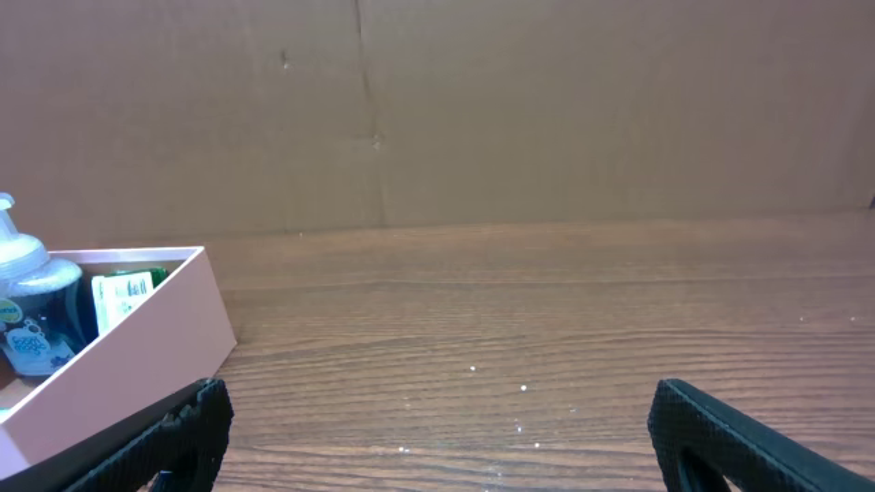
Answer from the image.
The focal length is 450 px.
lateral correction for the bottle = Left
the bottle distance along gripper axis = 215 millimeters
